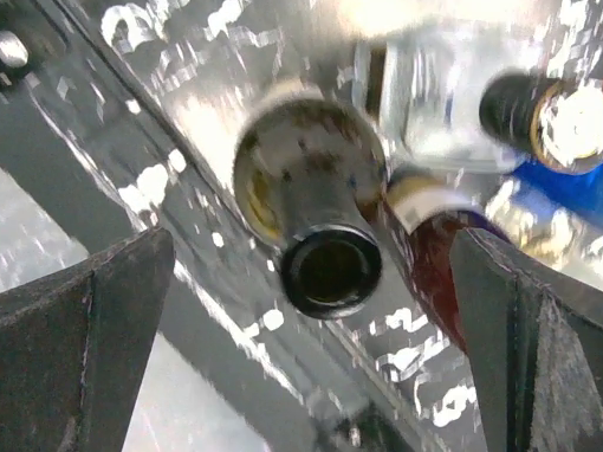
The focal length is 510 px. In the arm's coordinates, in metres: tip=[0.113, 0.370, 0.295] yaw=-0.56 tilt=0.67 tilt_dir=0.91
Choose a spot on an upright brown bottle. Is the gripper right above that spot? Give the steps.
Upright brown bottle: pixel (325, 243)
Going straight down, the gripper lands at: (311, 225)
Gap right in the image ~ 0.005 m
Gap up in the image ~ -0.005 m
Image right, in the arm's axes = (cos(yaw), sin(yaw)) = (cos(-0.56), sin(-0.56)) = (0.847, -0.531)
Image up, in the arm's axes = (-sin(yaw), cos(yaw)) = (0.531, 0.847)
Move = gap right * image right + gap up * image up = 0.005 * (0.847, -0.531) + (-0.005) * (0.531, 0.847) = (0.002, -0.007) m
Goal = tip + move = (0.113, 0.370) + (0.002, -0.007) = (0.115, 0.363) m
Distance to move = sqrt(0.002**2 + (-0.007)**2) = 0.007 m
Lined up (within 0.02 m)? 0.007 < 0.02, so yes
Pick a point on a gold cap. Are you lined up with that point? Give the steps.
Gold cap: pixel (563, 122)
Going straight down, the gripper lands at: (311, 225)
Gap right in the image ~ 0.075 m
Gap up in the image ~ 0.033 m
Image right, in the arm's axes = (cos(yaw), sin(yaw)) = (cos(-0.56), sin(-0.56)) = (0.847, -0.531)
Image up, in the arm's axes = (-sin(yaw), cos(yaw)) = (0.531, 0.847)
Move = gap right * image right + gap up * image up = 0.075 * (0.847, -0.531) + 0.033 * (0.531, 0.847) = (0.081, -0.012) m
Goal = tip + move = (0.113, 0.370) + (0.081, -0.012) = (0.194, 0.358) m
Distance to move = sqrt(0.081**2 + (-0.012)**2) = 0.082 m
Lined up (within 0.02 m)? 0.082 >= 0.02, so no
